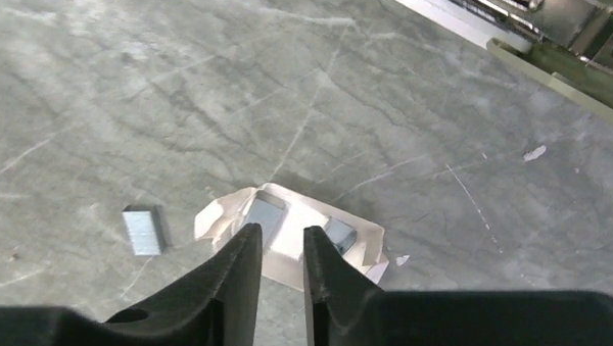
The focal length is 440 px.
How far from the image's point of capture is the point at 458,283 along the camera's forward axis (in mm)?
193

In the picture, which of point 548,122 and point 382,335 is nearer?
point 382,335

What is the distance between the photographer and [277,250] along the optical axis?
18.7 centimetres

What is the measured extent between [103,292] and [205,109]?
0.111 meters

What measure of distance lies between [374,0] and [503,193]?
88mm

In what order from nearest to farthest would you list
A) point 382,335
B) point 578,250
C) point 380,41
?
point 382,335
point 380,41
point 578,250

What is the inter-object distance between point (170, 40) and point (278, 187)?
6.8 centimetres

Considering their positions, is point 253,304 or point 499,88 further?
point 499,88

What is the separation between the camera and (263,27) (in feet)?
0.502

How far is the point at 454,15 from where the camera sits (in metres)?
0.127

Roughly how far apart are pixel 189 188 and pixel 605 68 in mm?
145

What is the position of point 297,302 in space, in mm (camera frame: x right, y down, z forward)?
(-4, 60, 205)

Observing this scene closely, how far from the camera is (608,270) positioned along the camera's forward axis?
0.606 feet

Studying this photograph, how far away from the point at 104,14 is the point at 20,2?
0.101ft

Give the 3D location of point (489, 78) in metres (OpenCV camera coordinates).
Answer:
(0.063, -0.033, 0.155)

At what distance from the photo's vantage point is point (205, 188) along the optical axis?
0.598ft

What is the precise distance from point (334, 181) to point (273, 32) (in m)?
0.061

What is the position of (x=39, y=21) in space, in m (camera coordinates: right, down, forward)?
(-0.096, -0.055, 0.158)

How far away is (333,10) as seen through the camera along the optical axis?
14.9 centimetres

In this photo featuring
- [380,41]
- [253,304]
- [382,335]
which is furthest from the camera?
[380,41]

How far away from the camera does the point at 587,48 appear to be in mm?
103

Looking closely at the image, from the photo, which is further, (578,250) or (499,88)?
(578,250)

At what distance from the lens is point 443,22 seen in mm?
136
